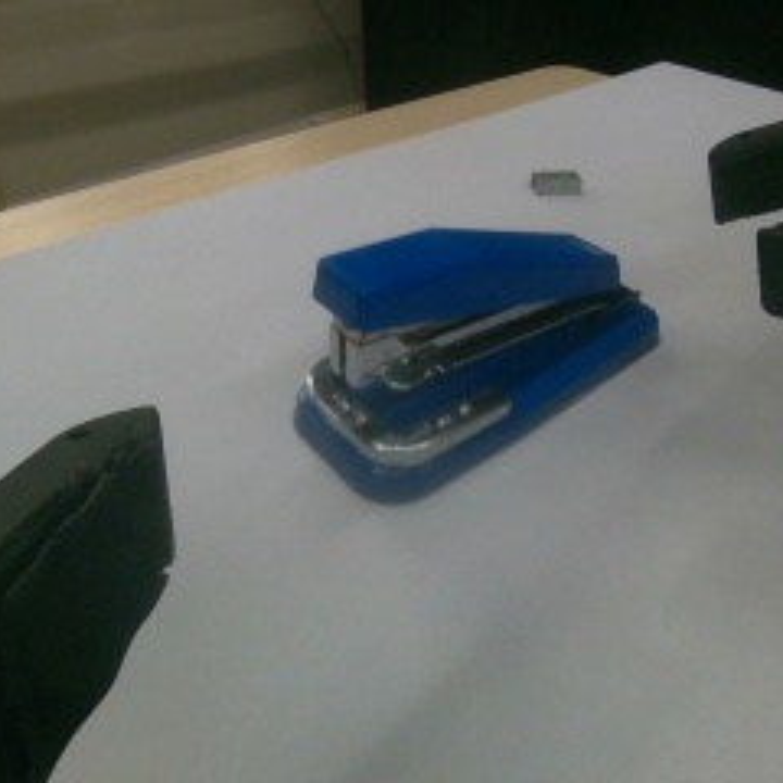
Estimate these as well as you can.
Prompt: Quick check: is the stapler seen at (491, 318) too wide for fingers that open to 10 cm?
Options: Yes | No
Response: No

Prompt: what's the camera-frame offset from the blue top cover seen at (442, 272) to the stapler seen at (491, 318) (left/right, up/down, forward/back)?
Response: Right by 1.6 cm, down by 1.0 cm, forward by 2.7 cm

